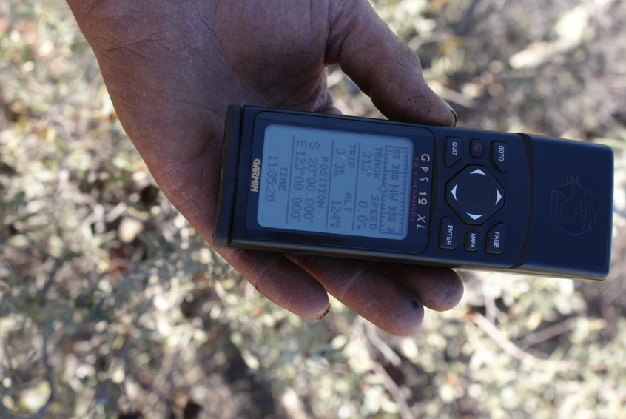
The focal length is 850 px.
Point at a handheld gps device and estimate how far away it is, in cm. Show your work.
Location: (414, 194)
Endpoints: (222, 173), (610, 215)
Apparent size = sqrt((610 - 222)^2 + (215 - 173)^2) = 390 px
Actual size: about 14.6 cm
Depth = focal length * actual size / apparent size = 850 * 14.6 / 390 = 31.8 cm
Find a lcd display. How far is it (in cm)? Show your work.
Location: (335, 181)
Endpoints: (260, 172), (409, 190)
Apparent size = sqrt((409 - 260)^2 + (190 - 172)^2) = 150 px
Actual size: about 5.6 cm
Depth = focal length * actual size / apparent size = 850 * 5.6 / 150 = 31.7 cm
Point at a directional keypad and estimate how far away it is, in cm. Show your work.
Location: (474, 195)
Endpoints: (458, 173), (491, 215)
Apparent size = sqrt((491 - 458)^2 + (215 - 173)^2) = 53 px
Actual size: about 2.0 cm
Depth = focal length * actual size / apparent size = 850 * 2.0 / 53 = 32.1 cm
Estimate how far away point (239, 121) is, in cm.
31.3
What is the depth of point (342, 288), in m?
0.33
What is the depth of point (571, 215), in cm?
32.1
